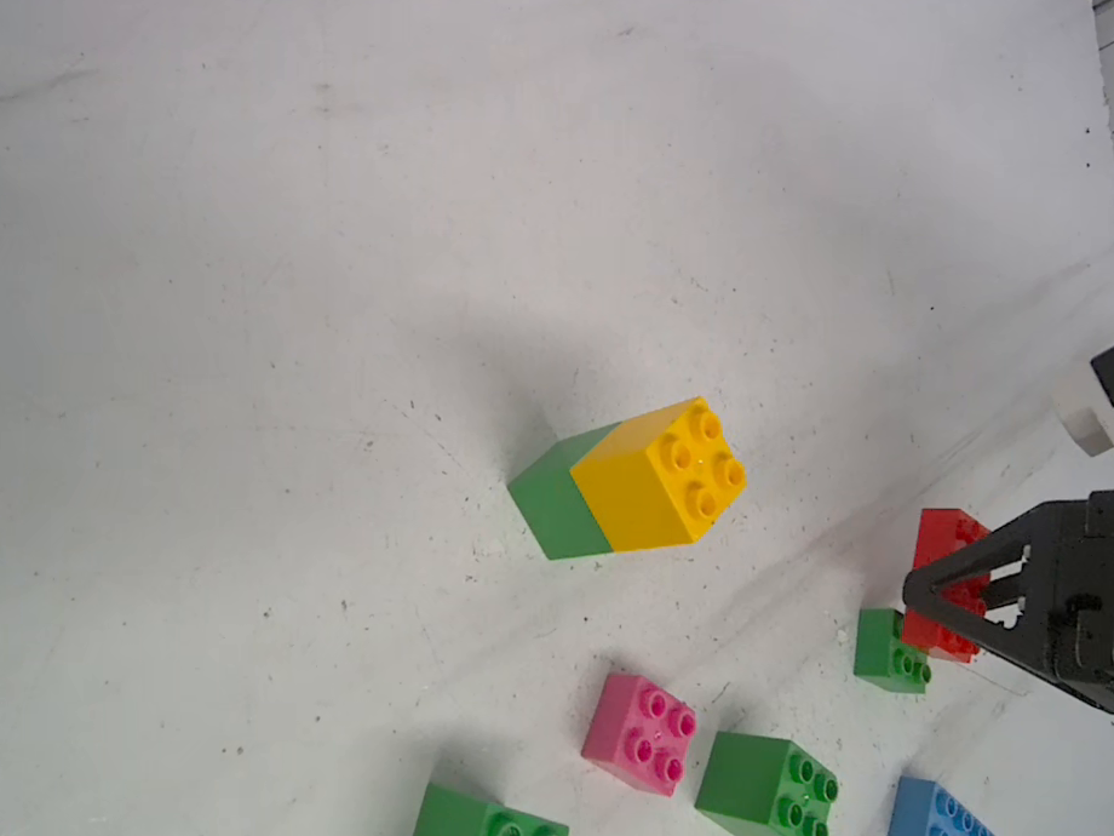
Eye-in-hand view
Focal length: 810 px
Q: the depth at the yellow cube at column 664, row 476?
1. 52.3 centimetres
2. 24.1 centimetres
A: 2
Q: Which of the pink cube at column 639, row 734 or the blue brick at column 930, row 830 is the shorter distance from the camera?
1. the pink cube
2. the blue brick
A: 1
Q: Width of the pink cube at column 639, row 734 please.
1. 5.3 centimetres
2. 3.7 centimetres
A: 2
